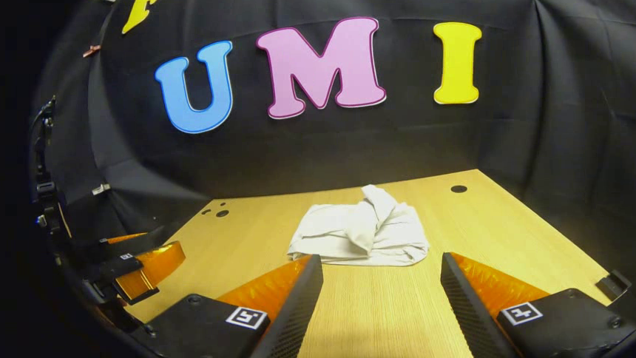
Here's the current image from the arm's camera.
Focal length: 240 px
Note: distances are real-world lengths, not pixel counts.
Between pixel [368, 231] and pixel [287, 200], the distance is 43.8 cm.
The range from the camera to pixel [368, 231] is 46.5 cm.
The depth of pixel [269, 197] is 90.3 cm.
From pixel [269, 197] to pixel [548, 27] it is 130.7 cm.
Pixel [292, 213] lies at roughly 75.7 cm from the camera.
Looking through the camera, pixel [548, 27] is about 35.2 cm away.
Pixel [287, 200] is farther from the camera than pixel [425, 324] by 56.0 cm.
In the real scene, pixel [425, 324] and pixel [292, 213] are separated by 54.7 cm, point to point.
